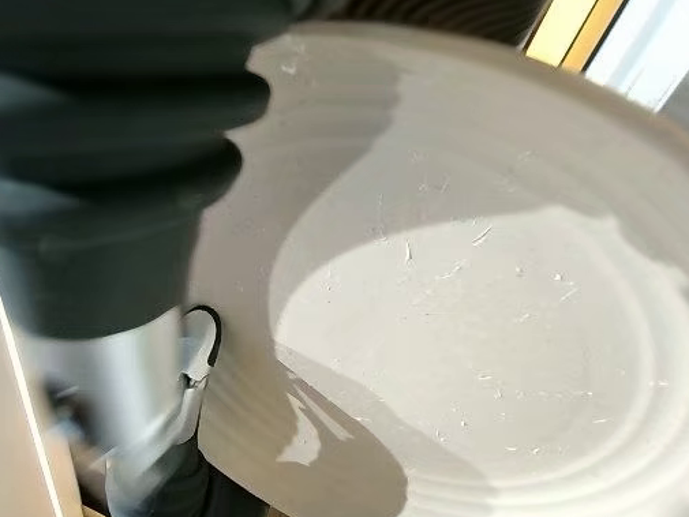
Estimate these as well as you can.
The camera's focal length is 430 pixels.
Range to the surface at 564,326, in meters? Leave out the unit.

0.163

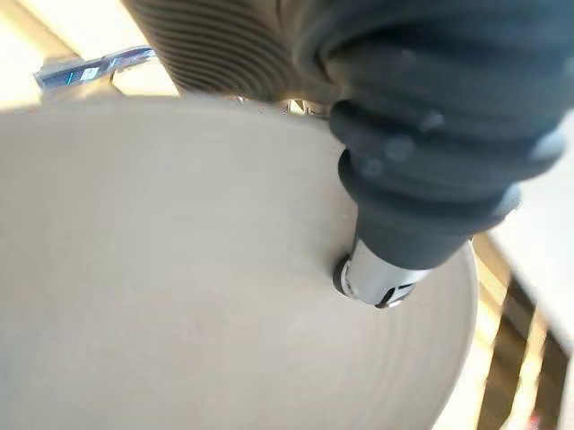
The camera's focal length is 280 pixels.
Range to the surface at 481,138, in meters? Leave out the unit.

0.070

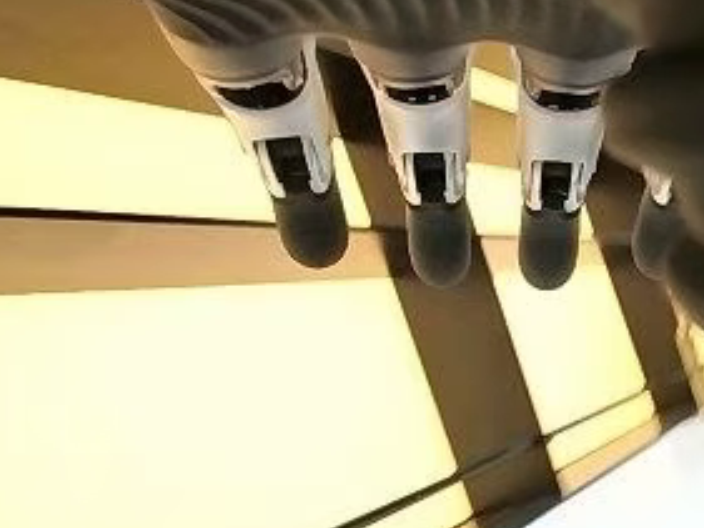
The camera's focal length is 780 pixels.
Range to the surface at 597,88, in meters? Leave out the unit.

0.145

